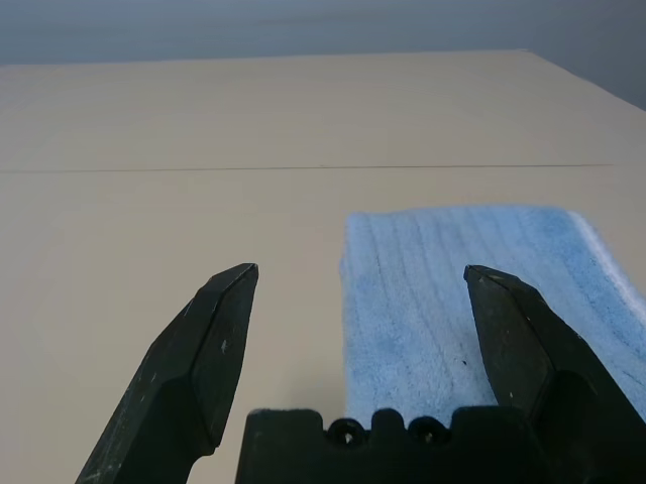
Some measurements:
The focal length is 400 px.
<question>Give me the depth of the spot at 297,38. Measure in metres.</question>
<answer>0.789 metres.</answer>
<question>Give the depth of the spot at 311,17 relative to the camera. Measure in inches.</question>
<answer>30.2 inches.</answer>
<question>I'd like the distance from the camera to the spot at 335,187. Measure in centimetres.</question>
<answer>35.9 centimetres.</answer>
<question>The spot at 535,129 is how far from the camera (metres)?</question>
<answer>0.455 metres.</answer>
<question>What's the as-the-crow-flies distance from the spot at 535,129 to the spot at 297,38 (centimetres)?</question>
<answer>52.7 centimetres.</answer>
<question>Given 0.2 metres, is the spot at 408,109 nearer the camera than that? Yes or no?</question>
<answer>No.</answer>
